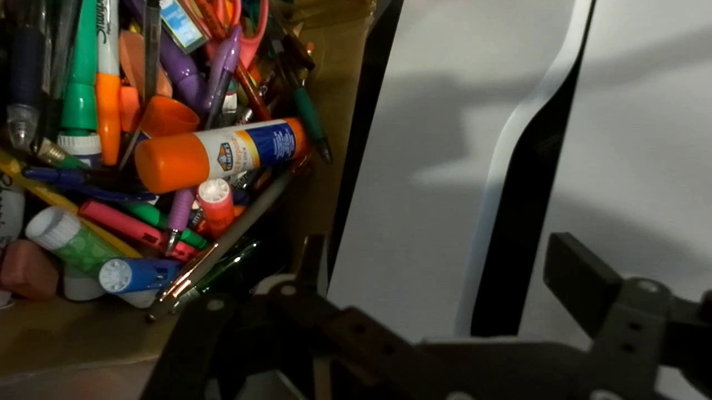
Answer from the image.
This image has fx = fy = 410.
For this image, determine the depth of the glue stick @ (222, 154). I need it in centimetres.
21.7 centimeters

Find the difference in distance from the camera, the marker @ (108, 83) versus the surface at (206, 329). I need it in centimetres.
12.6 centimeters

The top drawer @ (651, 139) — depth (centimetres)?
15.7 centimeters

